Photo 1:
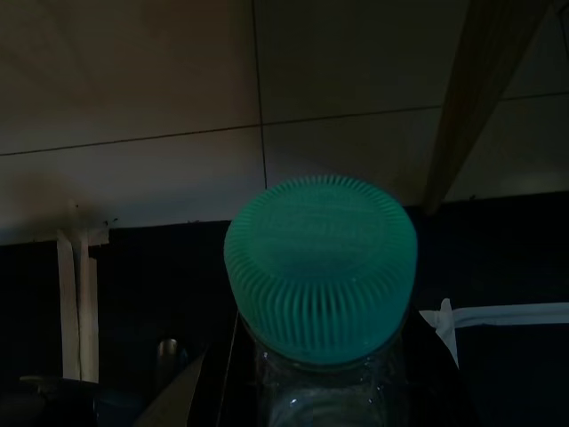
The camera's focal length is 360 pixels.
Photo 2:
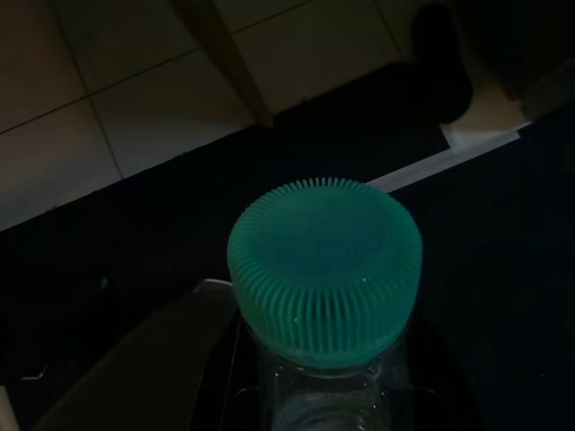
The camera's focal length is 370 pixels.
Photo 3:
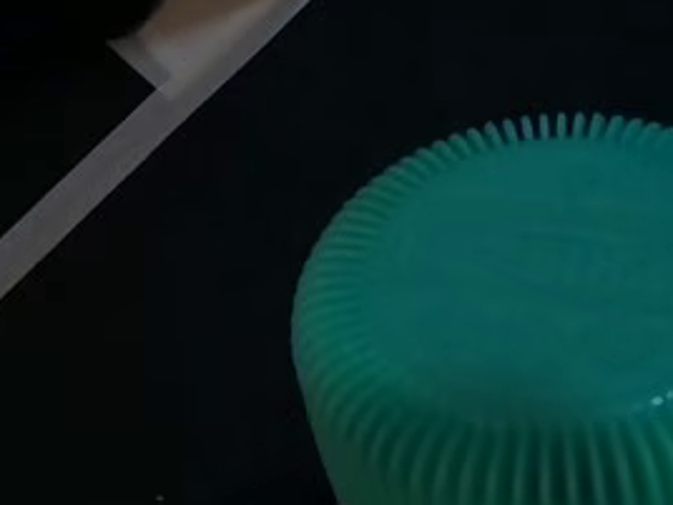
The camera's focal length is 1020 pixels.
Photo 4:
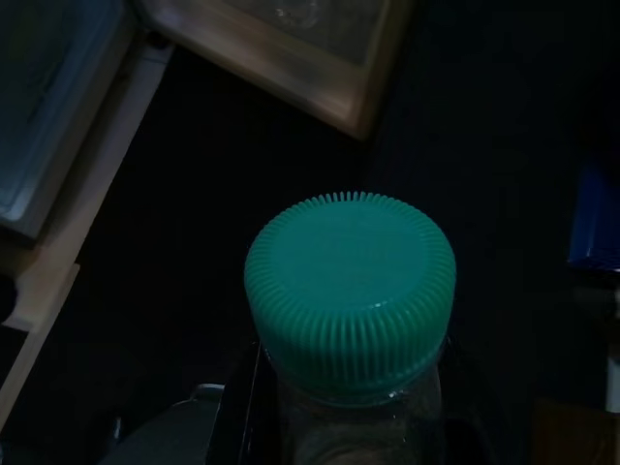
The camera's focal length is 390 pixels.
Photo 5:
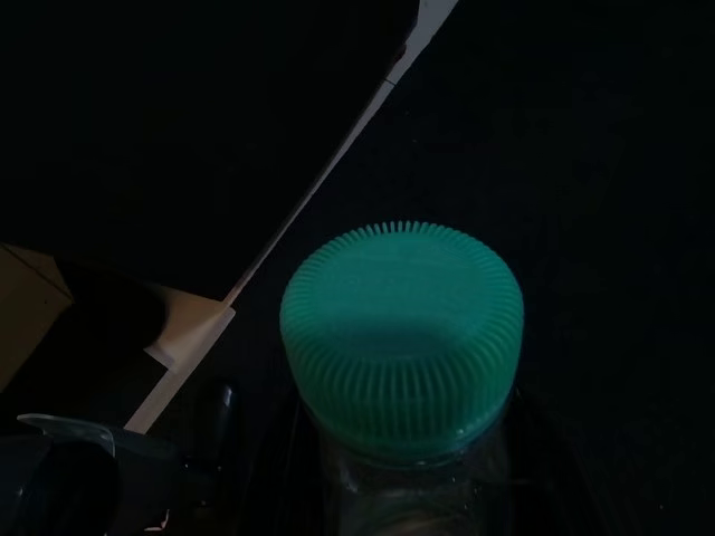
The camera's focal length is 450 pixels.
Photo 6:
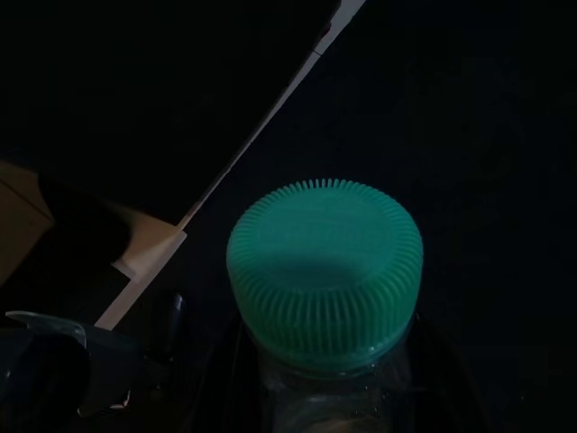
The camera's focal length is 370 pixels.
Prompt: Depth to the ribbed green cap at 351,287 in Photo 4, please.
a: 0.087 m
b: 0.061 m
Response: b: 0.061 m

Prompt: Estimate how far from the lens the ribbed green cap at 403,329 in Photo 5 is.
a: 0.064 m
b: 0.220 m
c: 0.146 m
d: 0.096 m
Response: a: 0.064 m

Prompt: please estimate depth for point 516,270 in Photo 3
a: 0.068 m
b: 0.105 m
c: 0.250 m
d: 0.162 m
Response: a: 0.068 m

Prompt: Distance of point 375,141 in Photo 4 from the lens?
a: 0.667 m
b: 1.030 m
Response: a: 0.667 m

